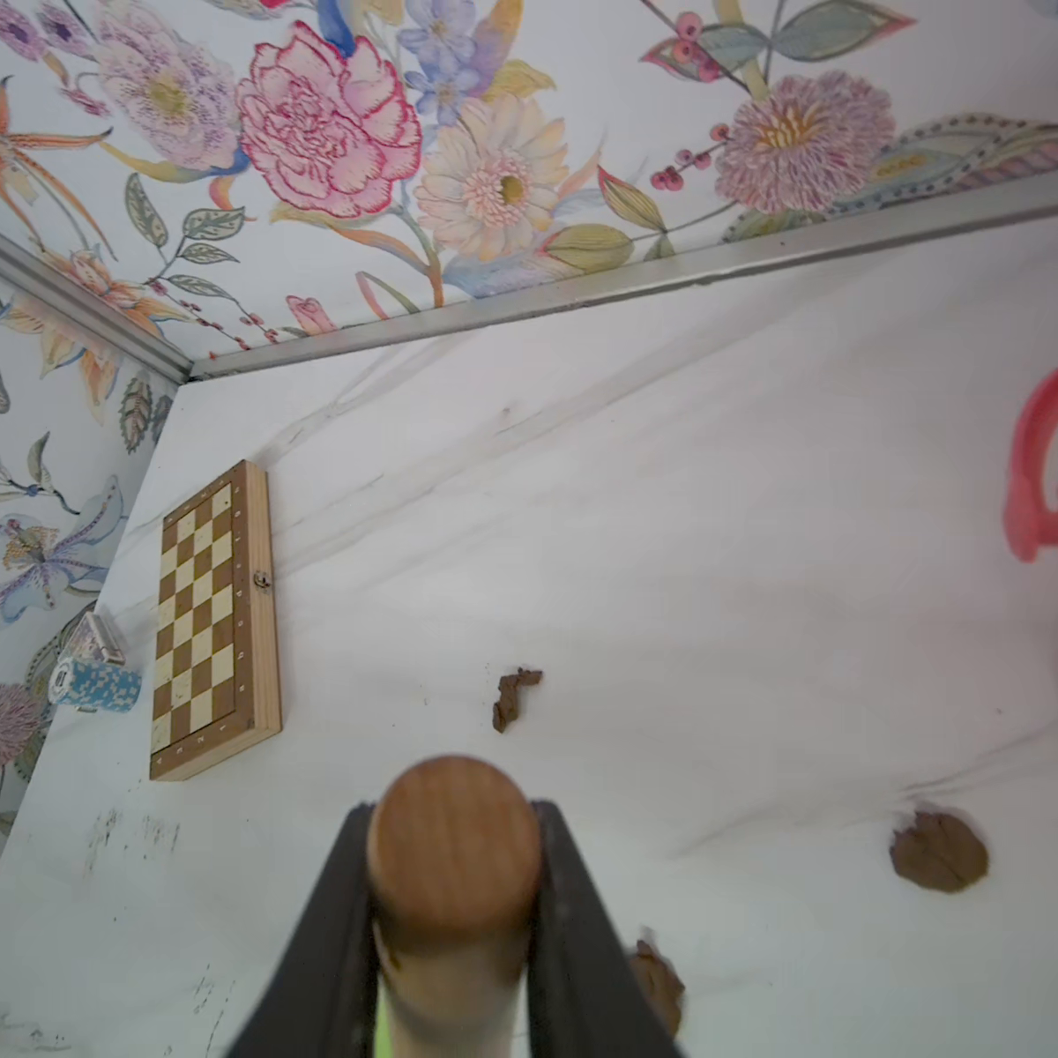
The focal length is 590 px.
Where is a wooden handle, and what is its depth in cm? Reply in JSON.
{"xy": [451, 839], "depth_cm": 7.2}
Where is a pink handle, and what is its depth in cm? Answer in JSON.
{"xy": [1039, 526], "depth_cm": 12.9}
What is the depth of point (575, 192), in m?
0.42
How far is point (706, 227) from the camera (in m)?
0.41
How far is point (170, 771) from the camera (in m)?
0.47
